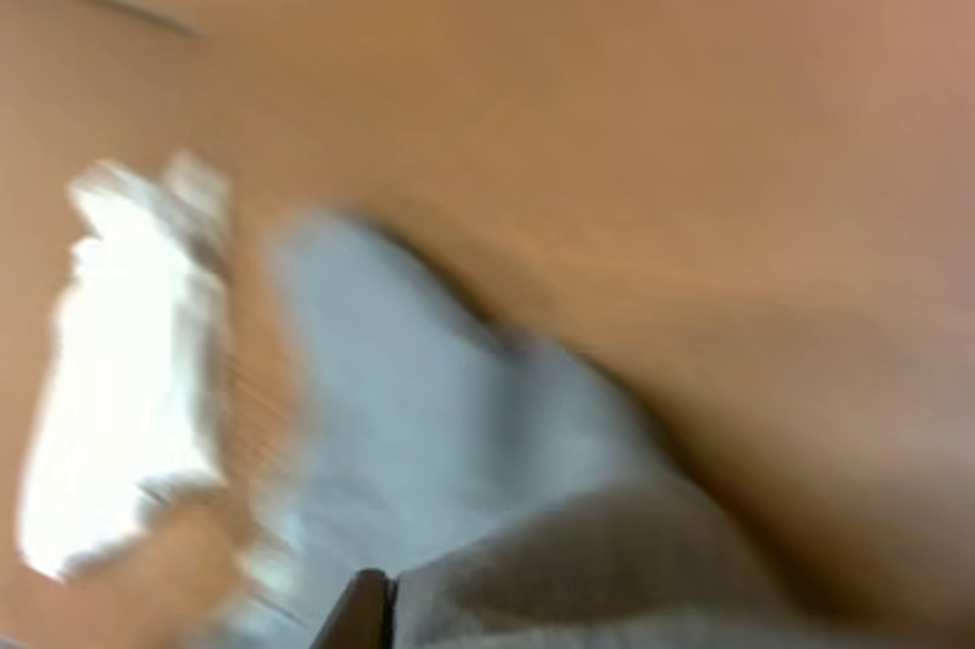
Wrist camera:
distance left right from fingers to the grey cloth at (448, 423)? 0.7 inches to the right.
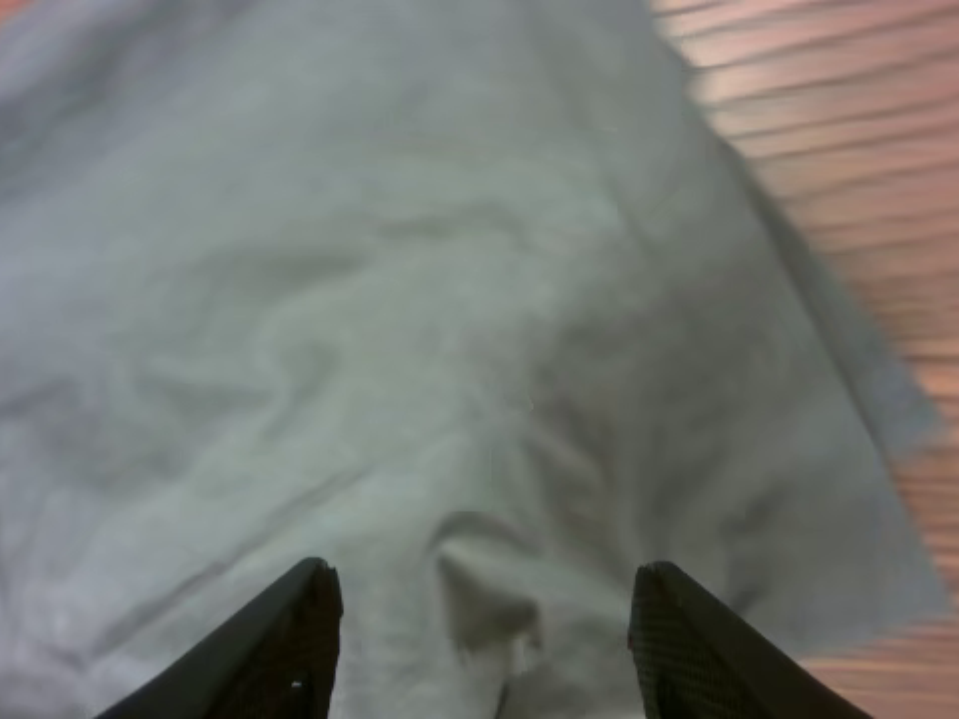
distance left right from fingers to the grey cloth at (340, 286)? 2.0 inches to the left.
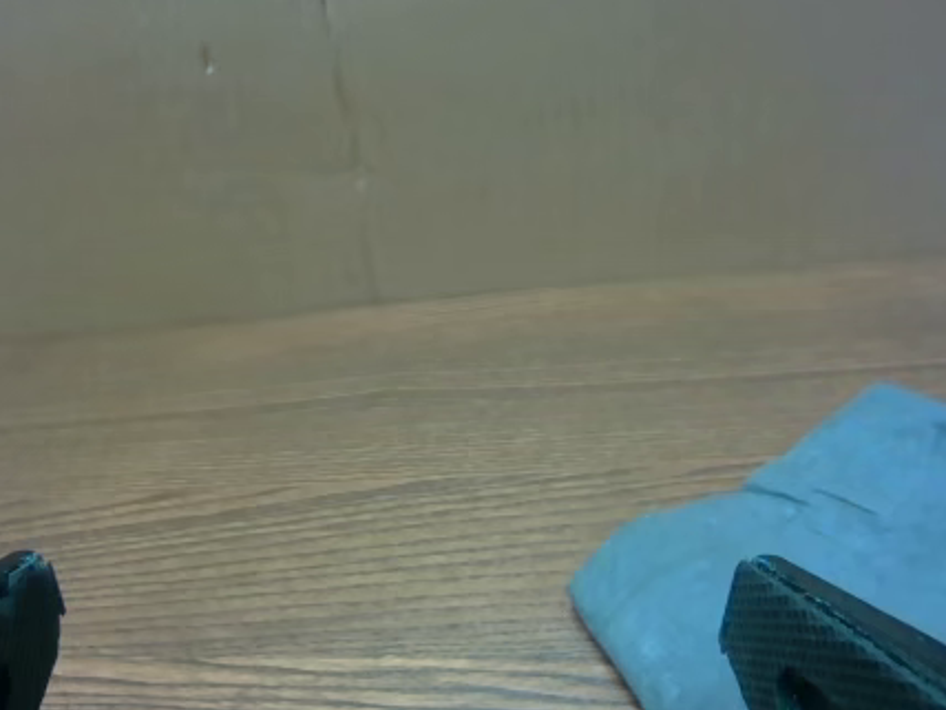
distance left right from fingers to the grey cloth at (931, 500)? 9.8 inches to the right.
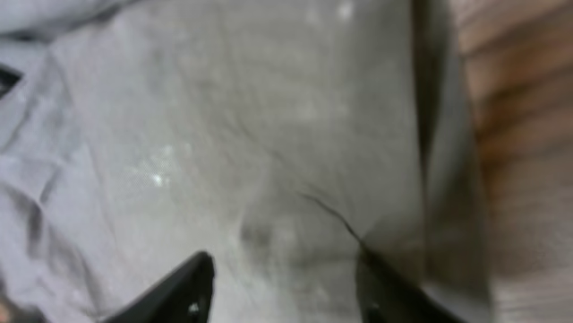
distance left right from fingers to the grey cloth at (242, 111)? 0.6 inches to the left.
